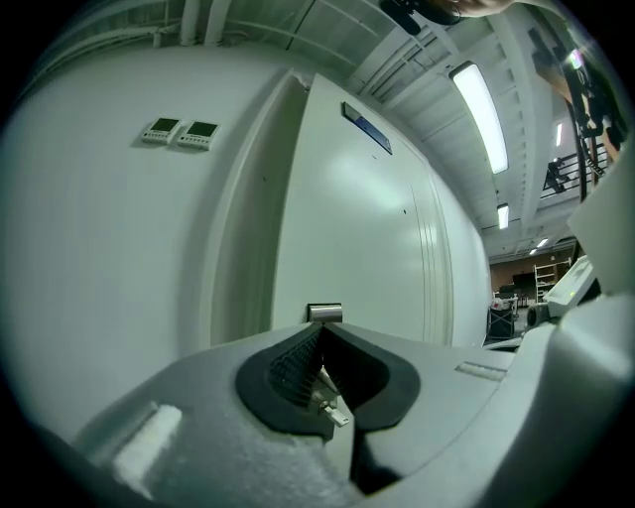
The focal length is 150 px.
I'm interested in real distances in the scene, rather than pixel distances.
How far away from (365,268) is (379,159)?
1.334 feet

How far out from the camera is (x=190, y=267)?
0.679 ft

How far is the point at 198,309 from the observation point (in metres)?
0.193

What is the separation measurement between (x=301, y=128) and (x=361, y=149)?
0.706ft

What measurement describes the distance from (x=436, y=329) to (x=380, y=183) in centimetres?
65.9

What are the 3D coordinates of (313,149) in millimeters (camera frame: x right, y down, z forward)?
(-14, -229, 297)

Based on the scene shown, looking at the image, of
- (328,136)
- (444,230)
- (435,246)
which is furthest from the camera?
(444,230)

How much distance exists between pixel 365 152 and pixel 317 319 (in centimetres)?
49.3

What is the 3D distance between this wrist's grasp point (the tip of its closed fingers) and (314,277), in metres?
0.138

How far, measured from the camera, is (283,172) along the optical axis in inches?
10.80

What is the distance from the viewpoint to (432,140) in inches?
45.00

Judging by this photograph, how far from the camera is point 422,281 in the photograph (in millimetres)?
485

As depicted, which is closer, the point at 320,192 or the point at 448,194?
the point at 320,192

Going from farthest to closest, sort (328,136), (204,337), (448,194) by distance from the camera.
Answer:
(448,194), (328,136), (204,337)

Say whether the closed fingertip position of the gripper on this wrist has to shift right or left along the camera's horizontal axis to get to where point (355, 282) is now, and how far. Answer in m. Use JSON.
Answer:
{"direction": "right", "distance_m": 0.066}

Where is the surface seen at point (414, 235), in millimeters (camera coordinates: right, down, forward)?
(352, -59, 502)

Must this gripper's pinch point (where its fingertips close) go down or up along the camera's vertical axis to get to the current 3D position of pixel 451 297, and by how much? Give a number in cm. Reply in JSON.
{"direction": "down", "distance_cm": 20.0}

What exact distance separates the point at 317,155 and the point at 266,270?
26.8cm

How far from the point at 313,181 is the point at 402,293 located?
0.381 m

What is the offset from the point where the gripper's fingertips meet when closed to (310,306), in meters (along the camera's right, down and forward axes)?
(-0.022, 0.033, 0.119)

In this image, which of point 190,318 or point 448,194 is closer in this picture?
point 190,318

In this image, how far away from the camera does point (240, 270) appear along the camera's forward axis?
236 mm

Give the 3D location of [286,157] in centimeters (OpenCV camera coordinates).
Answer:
(-7.0, -19.9, 28.3)

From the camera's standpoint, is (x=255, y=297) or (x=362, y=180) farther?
(x=362, y=180)

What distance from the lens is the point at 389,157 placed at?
1.700 ft

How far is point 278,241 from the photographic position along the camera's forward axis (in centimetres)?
22.6

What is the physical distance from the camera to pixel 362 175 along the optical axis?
38.1cm
